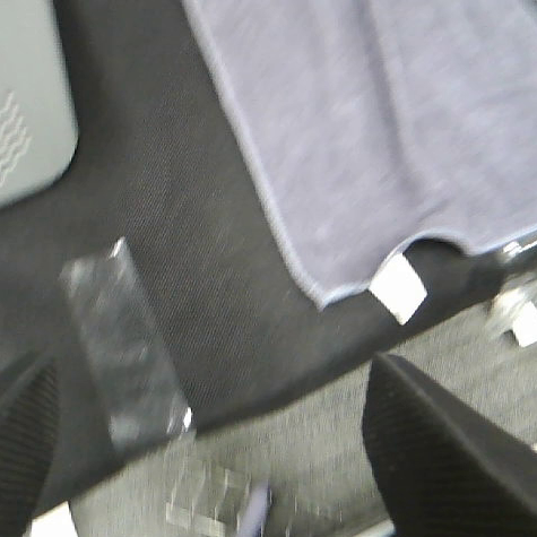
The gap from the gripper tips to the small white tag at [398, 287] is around 11.1 inches.
